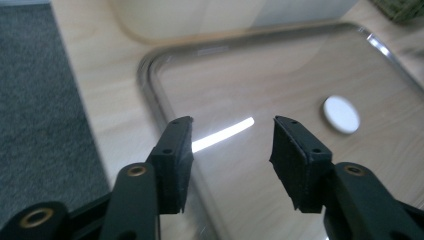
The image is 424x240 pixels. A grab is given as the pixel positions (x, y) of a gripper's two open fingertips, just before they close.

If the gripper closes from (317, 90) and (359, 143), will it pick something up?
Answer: Yes

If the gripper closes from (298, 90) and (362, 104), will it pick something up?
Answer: No

